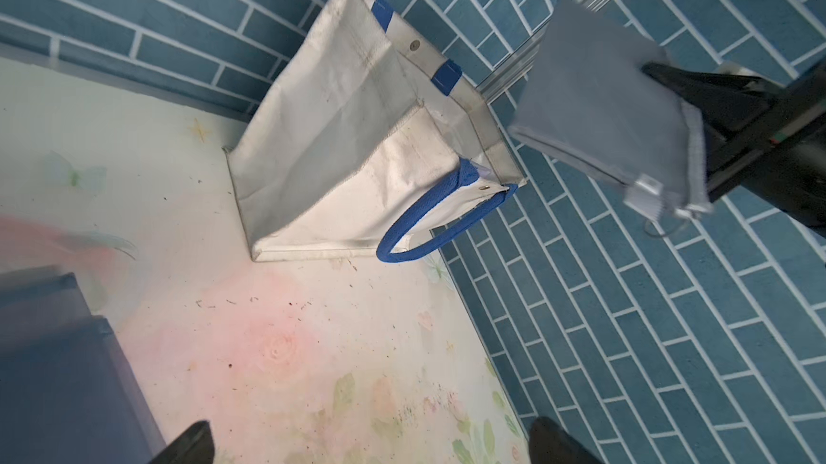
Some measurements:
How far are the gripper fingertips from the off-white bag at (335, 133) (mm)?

264

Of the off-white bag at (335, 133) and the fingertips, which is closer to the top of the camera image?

the off-white bag at (335, 133)

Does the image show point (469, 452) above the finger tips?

no

